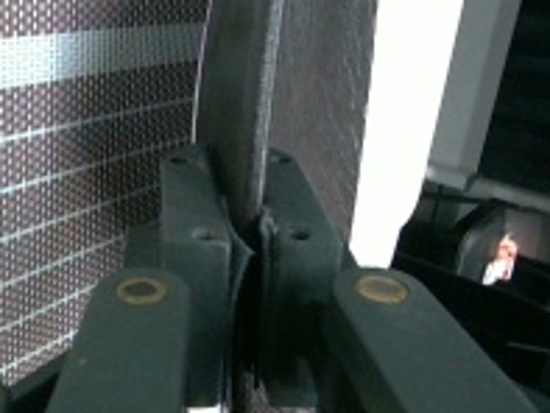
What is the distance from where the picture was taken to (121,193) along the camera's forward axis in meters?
0.170

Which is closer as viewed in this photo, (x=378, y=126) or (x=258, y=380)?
(x=258, y=380)

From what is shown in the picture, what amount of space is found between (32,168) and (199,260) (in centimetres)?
7.9

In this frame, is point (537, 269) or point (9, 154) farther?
point (537, 269)

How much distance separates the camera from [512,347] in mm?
1154

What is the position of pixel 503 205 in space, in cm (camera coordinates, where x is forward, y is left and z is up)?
(171.9, -58.9, 0.9)

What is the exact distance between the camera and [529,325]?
116.8 centimetres

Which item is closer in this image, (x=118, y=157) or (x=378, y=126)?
(x=118, y=157)

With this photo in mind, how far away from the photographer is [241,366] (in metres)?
0.090

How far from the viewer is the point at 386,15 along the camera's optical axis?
0.920ft

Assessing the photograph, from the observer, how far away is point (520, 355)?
114.8 cm

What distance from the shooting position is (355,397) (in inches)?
2.84

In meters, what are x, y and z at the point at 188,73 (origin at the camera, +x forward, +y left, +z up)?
(0.177, 0.026, 0.039)

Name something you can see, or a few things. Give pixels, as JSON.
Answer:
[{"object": "plate", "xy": [308, 34]}]

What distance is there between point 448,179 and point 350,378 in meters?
1.596

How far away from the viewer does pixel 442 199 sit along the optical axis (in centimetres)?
166.5

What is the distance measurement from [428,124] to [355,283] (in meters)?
0.319

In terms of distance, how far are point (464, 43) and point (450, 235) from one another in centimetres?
50.8
